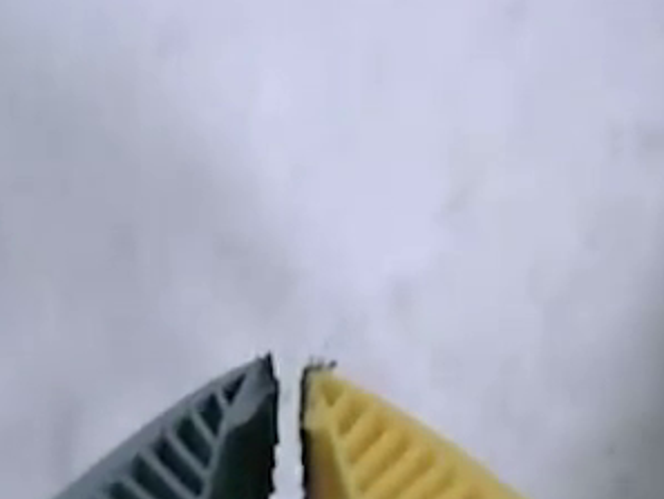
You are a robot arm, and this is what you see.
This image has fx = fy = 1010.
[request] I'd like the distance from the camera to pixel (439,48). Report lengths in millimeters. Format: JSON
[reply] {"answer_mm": 173}
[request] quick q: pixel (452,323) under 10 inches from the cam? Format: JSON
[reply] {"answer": true}
